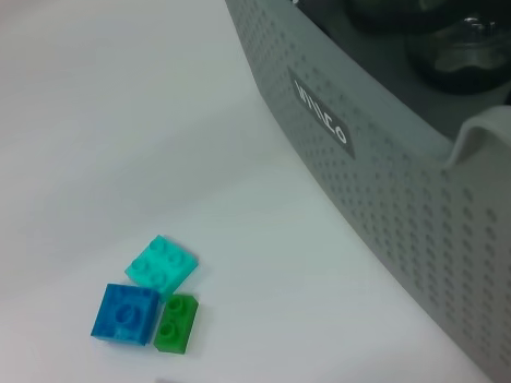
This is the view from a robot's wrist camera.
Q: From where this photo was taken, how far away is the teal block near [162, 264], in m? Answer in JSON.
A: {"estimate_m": 0.390}
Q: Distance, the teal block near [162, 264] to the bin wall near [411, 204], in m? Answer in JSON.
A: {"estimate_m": 0.179}
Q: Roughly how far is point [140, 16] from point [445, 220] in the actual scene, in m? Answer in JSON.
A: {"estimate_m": 0.398}
